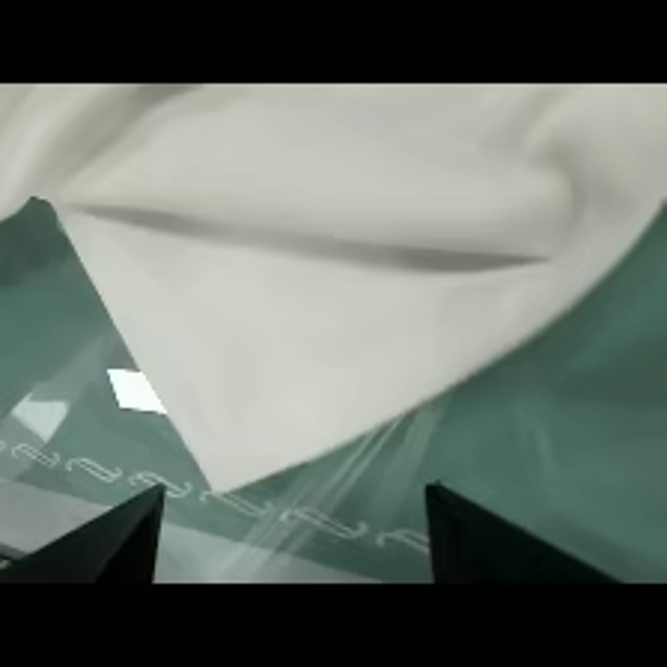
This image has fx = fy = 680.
(1) Report the depth value at the surface at (442,471).
Solution: The camera is 8.0 inches from the surface at (442,471).
(2) Report the depth value at the surface at (43,275).
Solution: The camera is 10.0 inches from the surface at (43,275).
(3) Report the depth value at the surface at (474,495).
Solution: The camera is 8.0 inches from the surface at (474,495).
(4) Report the depth value at the surface at (126,519).
Solution: The camera is 6.5 inches from the surface at (126,519).
(5) Report the depth value at the surface at (81,281).
Solution: The camera is 9.7 inches from the surface at (81,281).
(6) Report the depth value at the surface at (483,564).
Solution: The camera is 6.1 inches from the surface at (483,564).
